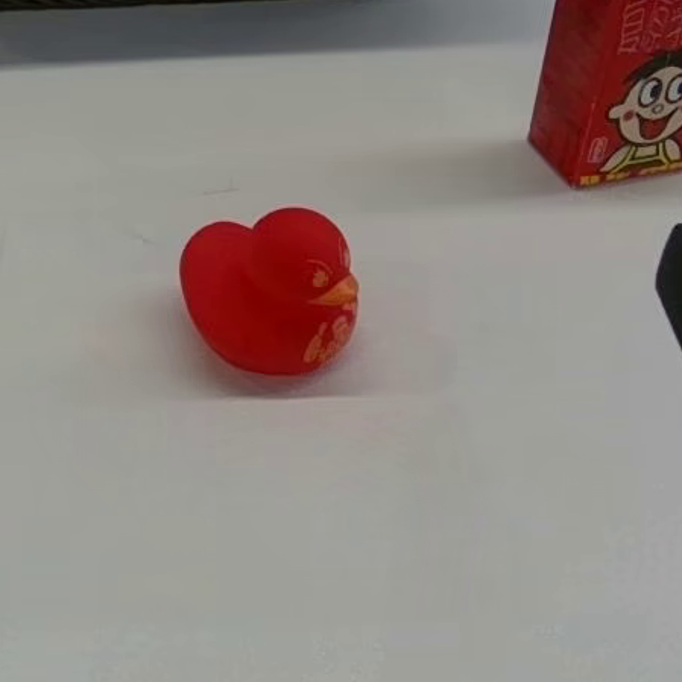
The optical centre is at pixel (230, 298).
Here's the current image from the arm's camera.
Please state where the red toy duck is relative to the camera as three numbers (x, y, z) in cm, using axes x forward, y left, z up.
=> (24.3, -0.9, 0.6)
